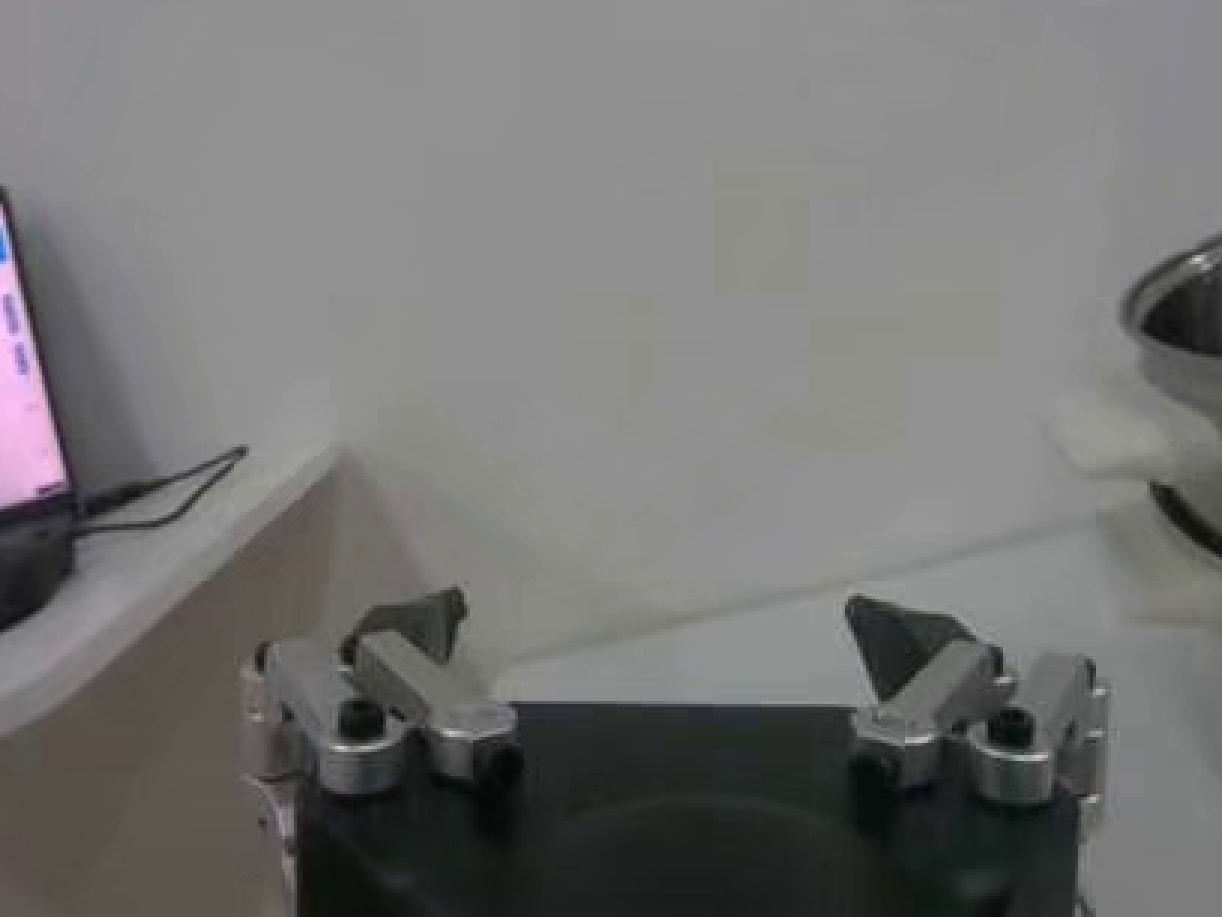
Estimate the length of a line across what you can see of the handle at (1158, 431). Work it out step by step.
Actual size ≈ 5.9 cm
Endpoints: (1048, 423), (1219, 436)
Size in the image = √((1219 - 1048)² + (436 - 423)²) = 171 px
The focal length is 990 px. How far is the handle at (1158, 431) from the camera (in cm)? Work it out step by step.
Distance = focal length · actual size / size in the image = 990 · 5.9 / 171 = 34.2 cm
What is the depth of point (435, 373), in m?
0.71
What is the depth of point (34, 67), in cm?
70.4
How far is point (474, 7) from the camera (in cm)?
65.1
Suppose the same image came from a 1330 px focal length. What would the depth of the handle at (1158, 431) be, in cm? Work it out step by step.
Distance = focal length · actual size / size in the image = 1330 · 5.9 / 171 = 45.9 cm
